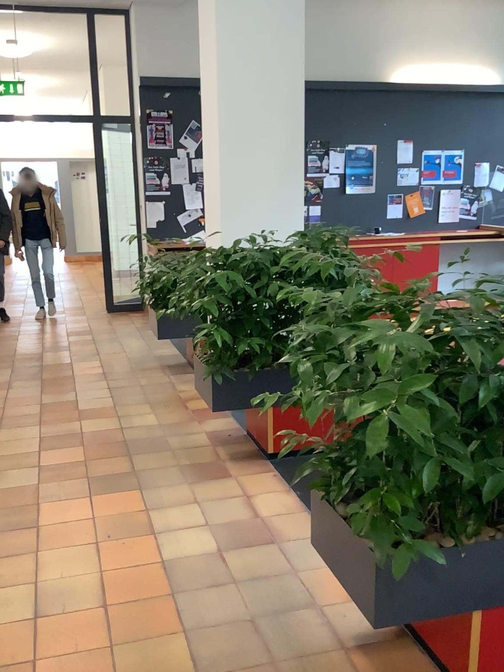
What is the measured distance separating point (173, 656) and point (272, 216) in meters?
3.09

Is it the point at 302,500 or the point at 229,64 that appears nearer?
the point at 302,500

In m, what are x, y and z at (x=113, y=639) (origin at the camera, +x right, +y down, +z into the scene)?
(-0.47, 1.04, 2.38)

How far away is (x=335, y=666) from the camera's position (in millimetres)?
2225

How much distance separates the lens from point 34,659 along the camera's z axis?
2.28 metres

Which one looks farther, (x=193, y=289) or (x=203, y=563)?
(x=193, y=289)

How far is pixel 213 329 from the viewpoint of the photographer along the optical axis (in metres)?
3.73

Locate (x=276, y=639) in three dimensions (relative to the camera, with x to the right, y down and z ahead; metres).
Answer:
(0.08, 1.04, 2.37)

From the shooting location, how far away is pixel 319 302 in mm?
1998

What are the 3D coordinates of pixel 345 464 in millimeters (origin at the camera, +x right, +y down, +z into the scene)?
(262, 361, 1965)

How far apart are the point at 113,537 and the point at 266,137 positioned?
9.07 ft

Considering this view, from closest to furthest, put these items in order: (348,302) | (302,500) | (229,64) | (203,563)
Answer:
(348,302), (203,563), (302,500), (229,64)

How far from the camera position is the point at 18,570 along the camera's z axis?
2.83 m

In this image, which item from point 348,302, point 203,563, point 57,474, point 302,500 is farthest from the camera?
point 57,474

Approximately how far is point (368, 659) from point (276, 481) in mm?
1443

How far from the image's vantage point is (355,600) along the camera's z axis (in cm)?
199

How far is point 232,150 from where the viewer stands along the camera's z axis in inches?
181

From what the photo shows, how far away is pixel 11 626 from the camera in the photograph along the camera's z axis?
8.07 feet

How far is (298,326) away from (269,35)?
3.06 m

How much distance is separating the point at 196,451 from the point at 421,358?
2610 mm

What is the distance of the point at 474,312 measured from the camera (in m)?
1.97

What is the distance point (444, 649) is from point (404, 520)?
625mm

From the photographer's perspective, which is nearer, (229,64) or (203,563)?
(203,563)
